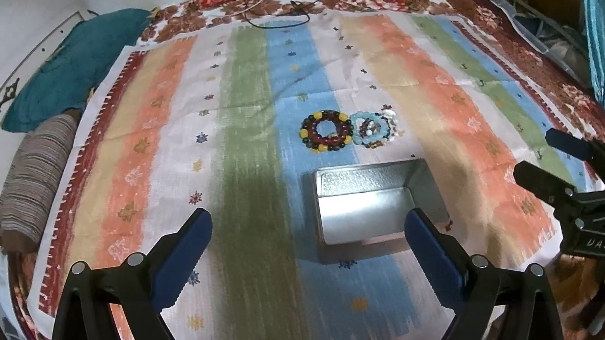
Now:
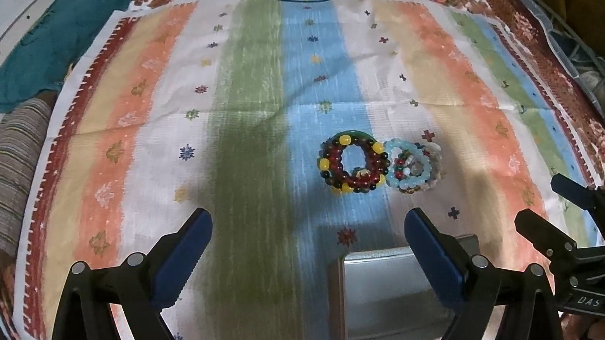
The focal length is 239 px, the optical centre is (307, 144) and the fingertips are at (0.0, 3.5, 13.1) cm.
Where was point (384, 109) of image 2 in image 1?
[349, 94]
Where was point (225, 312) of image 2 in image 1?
[230, 241]
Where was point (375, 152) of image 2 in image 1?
[342, 121]
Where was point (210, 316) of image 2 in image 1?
[218, 245]
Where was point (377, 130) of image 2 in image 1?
[344, 108]
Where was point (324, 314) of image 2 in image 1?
[311, 237]
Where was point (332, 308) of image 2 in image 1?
[317, 231]
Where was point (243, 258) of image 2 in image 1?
[245, 199]
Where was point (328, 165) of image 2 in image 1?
[307, 134]
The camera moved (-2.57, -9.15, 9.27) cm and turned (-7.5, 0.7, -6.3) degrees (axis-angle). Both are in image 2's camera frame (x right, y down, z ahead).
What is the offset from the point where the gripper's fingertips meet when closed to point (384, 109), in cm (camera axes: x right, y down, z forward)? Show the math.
Same point in image 1: (349, 94)
Lens distortion: small
With the camera's turn undone = (349, 94) rotated by (7.5, -0.7, 6.3) degrees = (355, 65)
Disparity in y = 65 - 109 = -44 px
Pixels from centre = 65 - 144 = -79 px
Depth = (focal length * move down - pixels from centre * move ahead) / disparity = (239 * (-9.15) - (-79) * 9.27) / (-44) = (-2186.85 - (-732.33)) / (-44) = -1454.52 / (-44) = 33.1 cm
Right of the camera ≈ 11.2 cm
Down from the camera ≈ -5.2 cm
Offset = (right, down, depth) - fingertips = (11.2, -5.2, 33.1) - (0.0, 3.5, 13.1) = (11.2, -8.7, 20.0) cm
Between the fingers? no
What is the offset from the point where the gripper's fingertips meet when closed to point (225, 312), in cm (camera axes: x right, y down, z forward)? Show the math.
Same point in image 1: (230, 241)
Lens distortion: too large to triangulate
Depth ≈ 18.3 cm
Right of the camera ≈ -8.2 cm
Down from the camera ≈ 16.6 cm
Offset = (right, down, depth) - fingertips = (-8.2, 16.6, 18.3) - (0.0, 3.5, 13.1) = (-8.2, 13.1, 5.2) cm
Between the fingers? no
